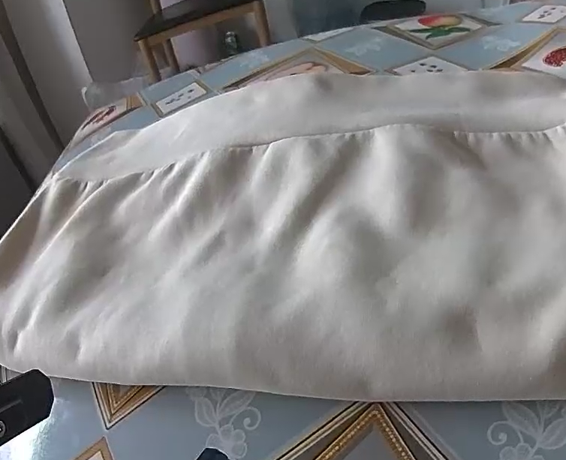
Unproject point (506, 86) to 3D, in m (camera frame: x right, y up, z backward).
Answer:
(0.162, 0.118, -0.322)

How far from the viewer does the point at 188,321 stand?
0.756ft

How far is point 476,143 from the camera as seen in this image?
0.282 m

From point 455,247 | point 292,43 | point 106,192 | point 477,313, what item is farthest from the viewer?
point 292,43

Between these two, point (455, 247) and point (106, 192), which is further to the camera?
point (106, 192)

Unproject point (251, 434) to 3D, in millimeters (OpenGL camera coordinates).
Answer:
(-19, -96, -212)

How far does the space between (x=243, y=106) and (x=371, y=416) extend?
26.1 centimetres

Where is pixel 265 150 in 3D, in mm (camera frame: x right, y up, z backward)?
(-14, 54, -319)

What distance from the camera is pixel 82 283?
11.93 inches

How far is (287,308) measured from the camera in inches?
8.62

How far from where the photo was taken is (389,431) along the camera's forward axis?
7.56 inches

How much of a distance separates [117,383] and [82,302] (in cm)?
6.6

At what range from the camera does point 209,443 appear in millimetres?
214

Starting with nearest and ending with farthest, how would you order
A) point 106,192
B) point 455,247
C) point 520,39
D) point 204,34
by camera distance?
point 455,247
point 106,192
point 520,39
point 204,34

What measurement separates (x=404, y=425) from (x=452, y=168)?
0.506ft

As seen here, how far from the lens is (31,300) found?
0.980 feet

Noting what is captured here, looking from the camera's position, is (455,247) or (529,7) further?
(529,7)

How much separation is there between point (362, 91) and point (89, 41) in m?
1.596

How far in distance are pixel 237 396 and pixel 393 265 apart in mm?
104

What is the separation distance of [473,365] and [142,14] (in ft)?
6.525

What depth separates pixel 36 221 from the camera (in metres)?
0.376

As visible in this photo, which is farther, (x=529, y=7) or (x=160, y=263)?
(x=529, y=7)

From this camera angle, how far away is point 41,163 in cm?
157.2
